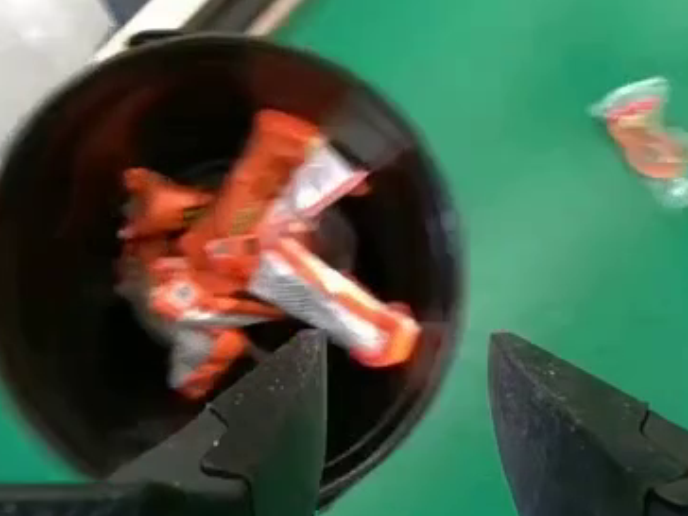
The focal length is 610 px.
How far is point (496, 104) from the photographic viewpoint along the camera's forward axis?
318 mm

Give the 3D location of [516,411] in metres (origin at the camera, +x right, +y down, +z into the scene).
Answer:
(0.026, 0.023, 0.091)

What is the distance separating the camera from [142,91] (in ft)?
0.670

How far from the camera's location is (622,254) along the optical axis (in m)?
0.326

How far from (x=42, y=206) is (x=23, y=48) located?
1025 millimetres

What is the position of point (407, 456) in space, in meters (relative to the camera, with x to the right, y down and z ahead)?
(0.032, 0.101, 0.311)

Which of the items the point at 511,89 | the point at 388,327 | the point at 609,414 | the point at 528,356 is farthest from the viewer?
the point at 511,89

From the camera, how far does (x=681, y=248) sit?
330 millimetres

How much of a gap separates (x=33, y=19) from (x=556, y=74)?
103.3 cm

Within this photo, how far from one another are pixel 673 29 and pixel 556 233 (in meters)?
0.133

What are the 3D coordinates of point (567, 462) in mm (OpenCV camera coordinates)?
(28, 25, 75)

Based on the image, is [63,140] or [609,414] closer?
[609,414]

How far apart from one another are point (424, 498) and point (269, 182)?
0.181 metres

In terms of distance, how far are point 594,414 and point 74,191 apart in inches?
7.82

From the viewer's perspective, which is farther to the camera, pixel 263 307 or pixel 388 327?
pixel 263 307

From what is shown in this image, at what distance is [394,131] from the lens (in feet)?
0.638

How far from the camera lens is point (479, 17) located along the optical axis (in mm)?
317

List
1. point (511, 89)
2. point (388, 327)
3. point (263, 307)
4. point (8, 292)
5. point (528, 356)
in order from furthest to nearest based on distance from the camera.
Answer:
point (511, 89)
point (263, 307)
point (388, 327)
point (8, 292)
point (528, 356)

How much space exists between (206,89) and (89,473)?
13.1cm

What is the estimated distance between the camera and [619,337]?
1.068 ft

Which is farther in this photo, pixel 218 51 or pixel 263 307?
pixel 263 307

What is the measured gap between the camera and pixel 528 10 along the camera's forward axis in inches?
12.61

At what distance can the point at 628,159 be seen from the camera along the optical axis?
326 mm
